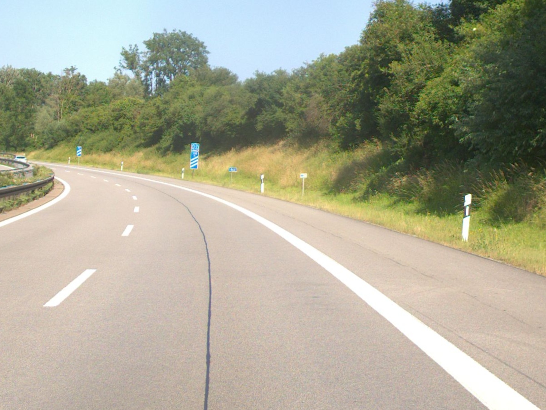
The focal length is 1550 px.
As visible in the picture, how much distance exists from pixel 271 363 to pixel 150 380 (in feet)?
4.29

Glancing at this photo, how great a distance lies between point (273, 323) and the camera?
49.8 feet

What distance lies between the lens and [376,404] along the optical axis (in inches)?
395

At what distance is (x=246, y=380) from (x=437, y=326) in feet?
13.1

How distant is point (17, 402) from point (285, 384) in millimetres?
1967

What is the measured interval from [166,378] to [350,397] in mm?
1571

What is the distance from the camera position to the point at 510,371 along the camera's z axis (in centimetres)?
1171

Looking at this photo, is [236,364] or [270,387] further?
[236,364]

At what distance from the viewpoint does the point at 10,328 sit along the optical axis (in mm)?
14669

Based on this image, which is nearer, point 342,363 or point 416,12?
point 342,363

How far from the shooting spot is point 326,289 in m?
19.0

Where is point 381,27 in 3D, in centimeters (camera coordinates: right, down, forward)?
(480, -784, 6899)

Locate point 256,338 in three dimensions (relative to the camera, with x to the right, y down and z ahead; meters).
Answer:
(-0.15, 1.17, 13.73)

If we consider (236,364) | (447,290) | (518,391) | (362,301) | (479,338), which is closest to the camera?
(518,391)

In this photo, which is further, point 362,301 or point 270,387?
point 362,301

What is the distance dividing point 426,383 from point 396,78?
63.2 m

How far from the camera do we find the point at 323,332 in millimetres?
14338

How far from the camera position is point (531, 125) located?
1791 inches

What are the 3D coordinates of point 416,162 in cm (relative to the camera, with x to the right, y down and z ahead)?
(607, -177, 6594)

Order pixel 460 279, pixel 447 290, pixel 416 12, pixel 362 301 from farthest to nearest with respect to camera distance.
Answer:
1. pixel 416 12
2. pixel 460 279
3. pixel 447 290
4. pixel 362 301

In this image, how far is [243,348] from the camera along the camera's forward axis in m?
13.2

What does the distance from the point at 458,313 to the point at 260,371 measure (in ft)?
16.0

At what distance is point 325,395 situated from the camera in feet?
34.1
